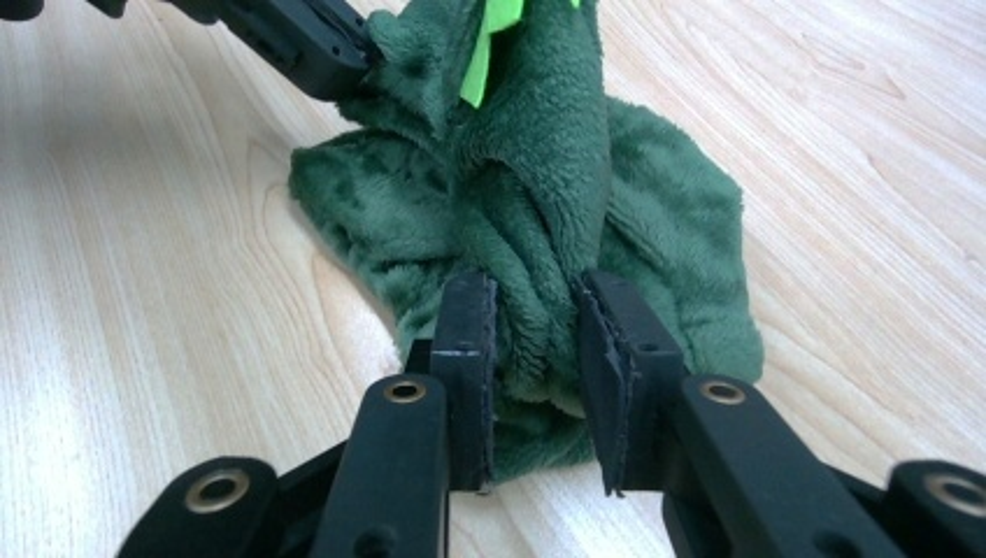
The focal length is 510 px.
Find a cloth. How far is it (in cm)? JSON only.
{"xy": [538, 187], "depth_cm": 10.5}
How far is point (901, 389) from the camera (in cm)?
17.0
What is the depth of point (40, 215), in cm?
19.9
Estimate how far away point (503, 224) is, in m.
0.114
